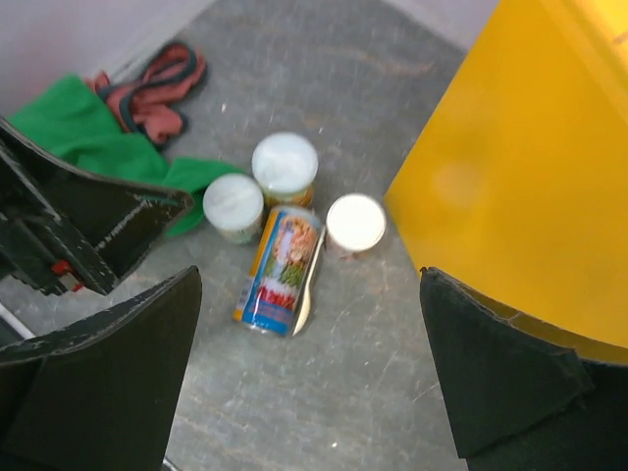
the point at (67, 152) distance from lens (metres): 0.44
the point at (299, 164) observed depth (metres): 0.44
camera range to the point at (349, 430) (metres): 0.43
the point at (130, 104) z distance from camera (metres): 0.50
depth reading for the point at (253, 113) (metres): 0.55
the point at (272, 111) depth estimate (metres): 0.55
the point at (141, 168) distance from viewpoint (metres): 0.48
